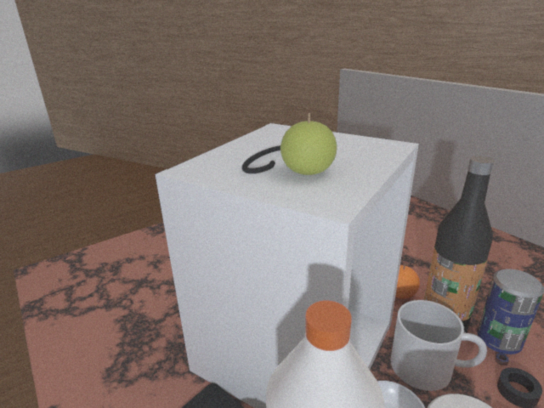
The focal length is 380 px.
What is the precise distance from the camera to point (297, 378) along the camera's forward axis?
0.26 meters

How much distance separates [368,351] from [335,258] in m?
0.31

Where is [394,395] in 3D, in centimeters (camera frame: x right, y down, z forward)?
(17.1, 26.7, 53.1)

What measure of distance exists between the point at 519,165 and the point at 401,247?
1.555 ft

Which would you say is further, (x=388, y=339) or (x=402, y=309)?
(x=388, y=339)

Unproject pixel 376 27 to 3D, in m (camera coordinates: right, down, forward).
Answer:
(0.689, -1.157, 2.501)

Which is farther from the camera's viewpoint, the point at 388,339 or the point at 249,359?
the point at 388,339

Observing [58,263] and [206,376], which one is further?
[58,263]

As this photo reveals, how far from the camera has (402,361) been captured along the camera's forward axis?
1.812 feet

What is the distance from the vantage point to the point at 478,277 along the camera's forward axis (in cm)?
57.8

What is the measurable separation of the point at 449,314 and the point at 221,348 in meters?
0.34

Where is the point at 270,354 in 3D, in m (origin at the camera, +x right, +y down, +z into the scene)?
(-0.002, 0.183, 0.461)

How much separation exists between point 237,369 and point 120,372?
0.20m

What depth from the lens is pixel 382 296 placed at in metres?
0.63

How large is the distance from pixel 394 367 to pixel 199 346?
11.56 inches

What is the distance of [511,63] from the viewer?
88.22 inches

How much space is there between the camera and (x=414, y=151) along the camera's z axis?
505 mm

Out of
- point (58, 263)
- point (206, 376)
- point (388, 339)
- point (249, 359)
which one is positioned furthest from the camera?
point (58, 263)

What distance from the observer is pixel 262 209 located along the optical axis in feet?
1.23

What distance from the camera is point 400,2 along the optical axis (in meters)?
2.38

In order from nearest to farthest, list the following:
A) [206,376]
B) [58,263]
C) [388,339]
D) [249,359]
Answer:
[249,359], [206,376], [388,339], [58,263]

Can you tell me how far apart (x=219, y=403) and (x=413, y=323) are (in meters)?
0.32

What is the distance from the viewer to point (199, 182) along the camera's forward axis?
41.7cm
